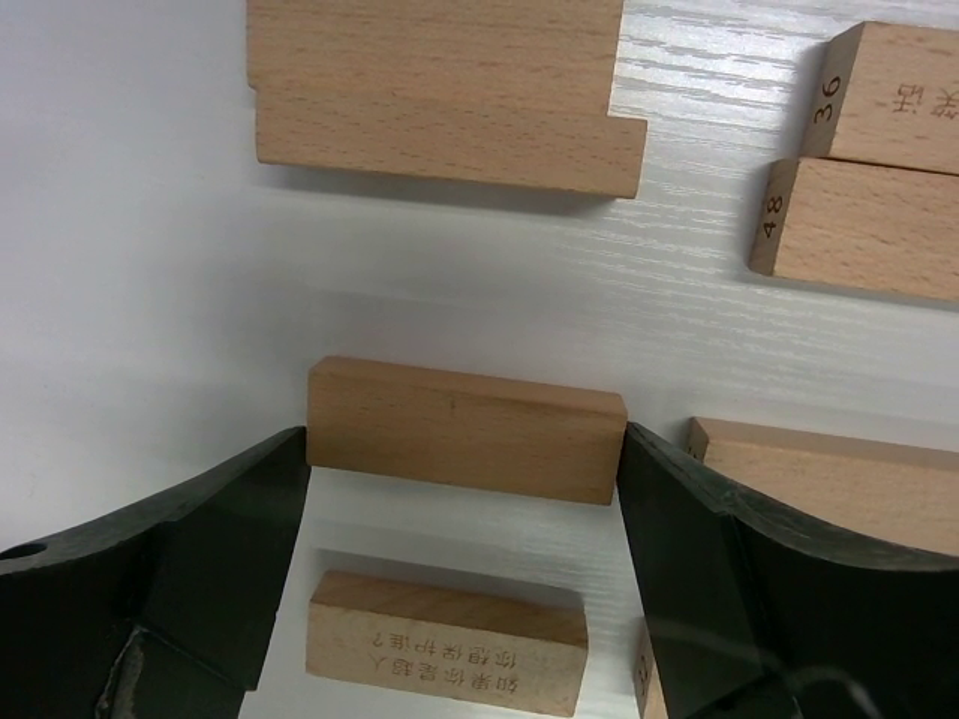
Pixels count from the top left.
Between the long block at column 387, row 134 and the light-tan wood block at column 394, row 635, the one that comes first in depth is the long block.
